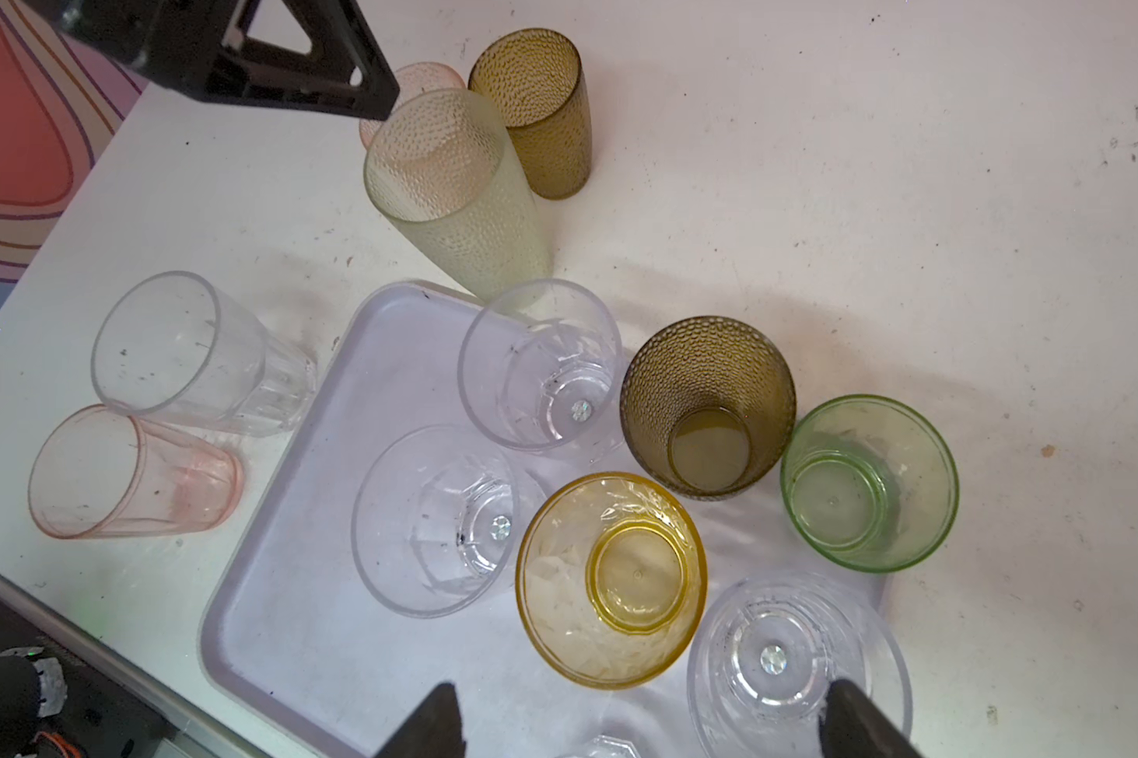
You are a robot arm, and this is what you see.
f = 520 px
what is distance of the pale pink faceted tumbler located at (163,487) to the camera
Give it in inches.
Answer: The pale pink faceted tumbler located at (163,487) sits about 12.3 inches away.
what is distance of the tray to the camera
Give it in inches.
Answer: The tray sits about 12.8 inches away.
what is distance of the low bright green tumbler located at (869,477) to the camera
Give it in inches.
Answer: The low bright green tumbler located at (869,477) sits about 11.6 inches away.
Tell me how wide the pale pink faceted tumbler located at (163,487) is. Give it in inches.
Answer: About 2.7 inches, judging by the image.
